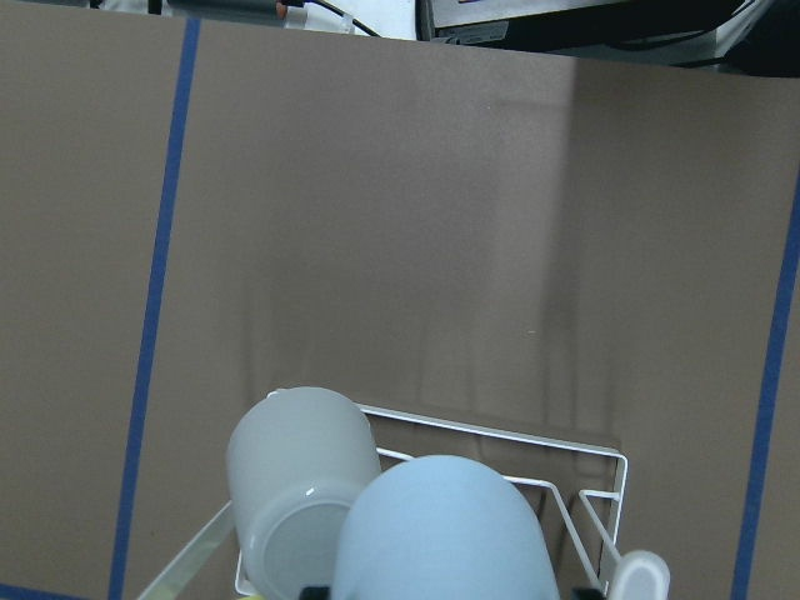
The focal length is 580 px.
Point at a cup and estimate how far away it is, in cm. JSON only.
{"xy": [440, 528], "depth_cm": 14.8}
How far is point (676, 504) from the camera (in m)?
0.363
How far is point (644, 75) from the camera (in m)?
0.363
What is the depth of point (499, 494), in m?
0.166
